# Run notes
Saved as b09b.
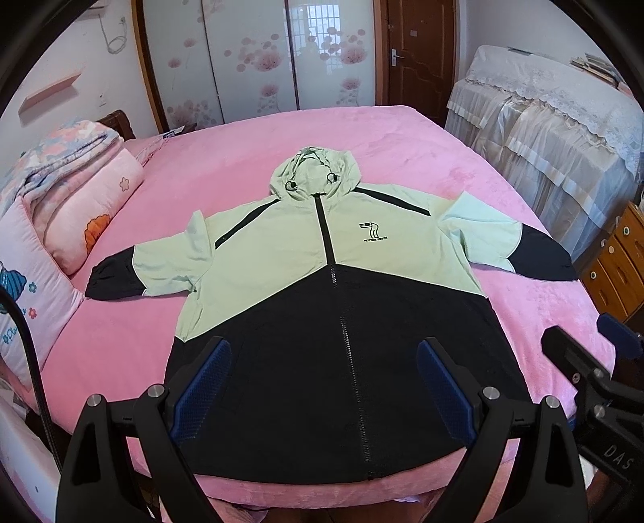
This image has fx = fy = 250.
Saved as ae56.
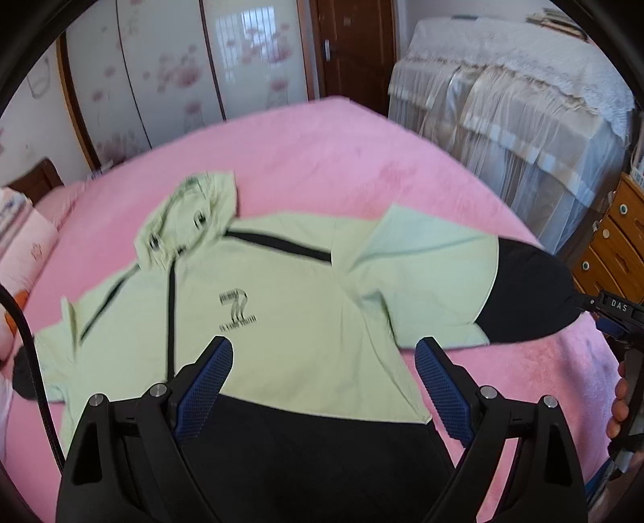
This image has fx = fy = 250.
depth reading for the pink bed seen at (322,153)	0.64 metres
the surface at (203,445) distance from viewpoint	0.20 metres
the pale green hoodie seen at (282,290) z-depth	0.33 metres
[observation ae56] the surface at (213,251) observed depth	0.39 metres
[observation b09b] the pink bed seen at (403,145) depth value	0.83 metres
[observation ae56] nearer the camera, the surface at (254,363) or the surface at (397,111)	the surface at (254,363)
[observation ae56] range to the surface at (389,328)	0.28 metres
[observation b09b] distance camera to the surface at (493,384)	0.28 metres
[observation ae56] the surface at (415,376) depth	0.24 metres
